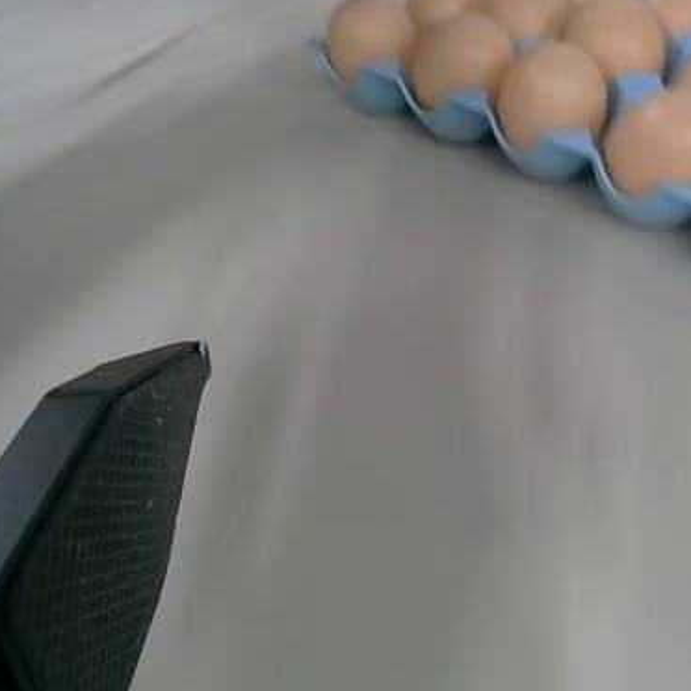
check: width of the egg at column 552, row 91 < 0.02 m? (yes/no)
No.
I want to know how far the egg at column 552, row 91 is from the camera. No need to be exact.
Around 0.27 m.
